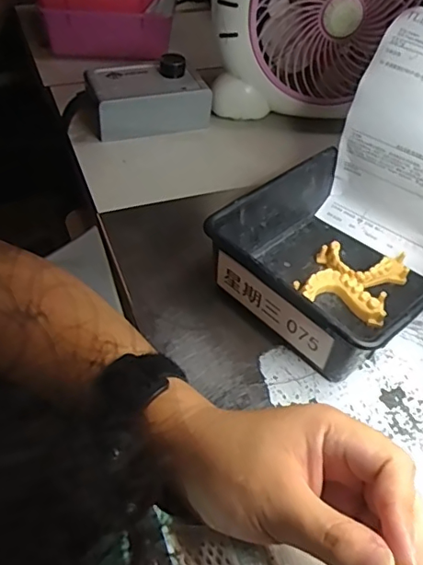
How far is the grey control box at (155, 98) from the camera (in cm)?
60.5
